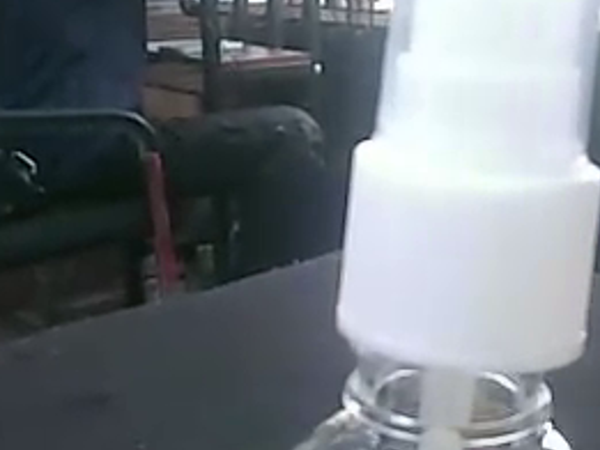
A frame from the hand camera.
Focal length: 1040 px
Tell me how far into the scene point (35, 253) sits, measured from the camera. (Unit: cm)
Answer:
Point (35, 253) sits about 152.9cm away.
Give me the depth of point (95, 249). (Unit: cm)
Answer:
That's 163.8cm.
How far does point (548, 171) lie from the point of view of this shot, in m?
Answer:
Its depth is about 0.093m.
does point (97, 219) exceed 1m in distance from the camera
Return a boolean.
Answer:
True
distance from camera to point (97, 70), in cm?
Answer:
Point (97, 70) sits about 160.8cm away.
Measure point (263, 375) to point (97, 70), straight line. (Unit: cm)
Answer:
About 130.4cm apart.
